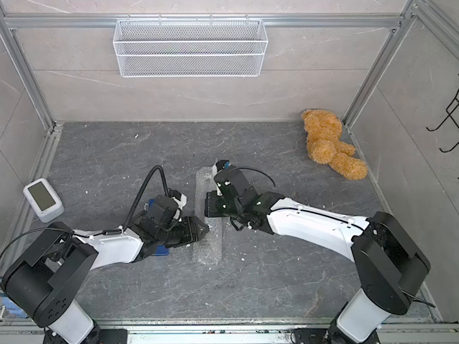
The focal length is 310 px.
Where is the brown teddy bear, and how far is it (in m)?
(323, 128), 1.103 m
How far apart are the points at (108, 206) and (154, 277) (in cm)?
27.3
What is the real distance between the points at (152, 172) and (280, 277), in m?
0.463
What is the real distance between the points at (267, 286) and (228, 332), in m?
0.156
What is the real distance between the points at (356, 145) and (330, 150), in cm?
36.8
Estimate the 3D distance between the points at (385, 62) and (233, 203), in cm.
76.7
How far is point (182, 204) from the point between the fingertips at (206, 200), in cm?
7.9
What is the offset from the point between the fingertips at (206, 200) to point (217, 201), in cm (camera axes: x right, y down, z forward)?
2.2, -1.4, -10.7
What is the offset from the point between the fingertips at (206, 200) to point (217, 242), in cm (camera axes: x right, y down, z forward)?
2.9, 11.2, -3.3
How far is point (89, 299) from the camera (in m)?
0.826
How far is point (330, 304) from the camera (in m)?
0.818
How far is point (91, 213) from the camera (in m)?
0.992
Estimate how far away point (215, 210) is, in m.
0.803
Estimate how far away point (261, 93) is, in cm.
117.0
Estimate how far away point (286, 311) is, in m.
0.808
